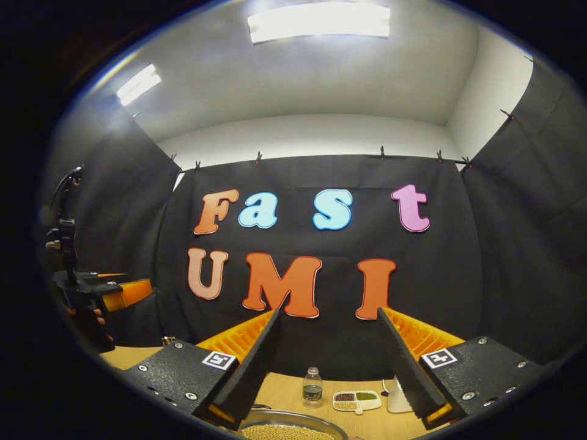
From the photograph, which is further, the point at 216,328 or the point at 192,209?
the point at 192,209

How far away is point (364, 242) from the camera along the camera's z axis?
75.8 cm

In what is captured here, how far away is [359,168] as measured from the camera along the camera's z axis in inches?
35.89

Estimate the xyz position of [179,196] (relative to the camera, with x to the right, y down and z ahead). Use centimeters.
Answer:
(-75.1, -19.1, 116.2)

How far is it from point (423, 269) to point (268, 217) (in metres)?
0.72

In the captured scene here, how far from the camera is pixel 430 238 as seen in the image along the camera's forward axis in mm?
693

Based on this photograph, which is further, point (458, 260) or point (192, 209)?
point (192, 209)

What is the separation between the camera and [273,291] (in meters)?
0.76

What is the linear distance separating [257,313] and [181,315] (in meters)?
0.40

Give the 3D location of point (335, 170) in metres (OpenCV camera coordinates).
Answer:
(0.197, -0.279, 0.940)

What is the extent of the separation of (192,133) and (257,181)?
6.780 feet

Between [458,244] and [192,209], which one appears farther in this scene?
[192,209]

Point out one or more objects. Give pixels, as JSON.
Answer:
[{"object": "small bottle", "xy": [313, 387]}]

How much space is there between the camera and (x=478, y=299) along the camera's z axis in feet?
1.69

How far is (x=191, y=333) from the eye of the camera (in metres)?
0.69

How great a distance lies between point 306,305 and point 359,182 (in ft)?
2.14

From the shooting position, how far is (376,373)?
1.664ft

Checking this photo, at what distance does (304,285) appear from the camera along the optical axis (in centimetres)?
74.6
